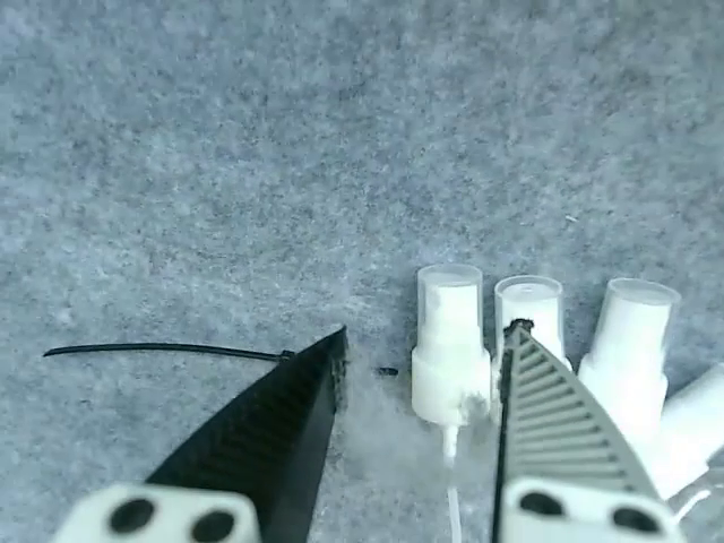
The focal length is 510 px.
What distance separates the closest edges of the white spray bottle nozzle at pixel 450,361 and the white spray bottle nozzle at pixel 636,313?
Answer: 1 in
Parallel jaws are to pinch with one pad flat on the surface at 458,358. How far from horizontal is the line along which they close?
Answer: 72 degrees
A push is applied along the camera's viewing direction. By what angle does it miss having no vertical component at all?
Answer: 68 degrees
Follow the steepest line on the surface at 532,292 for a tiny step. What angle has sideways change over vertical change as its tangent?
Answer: 5 degrees
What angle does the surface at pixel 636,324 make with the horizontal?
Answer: 36 degrees
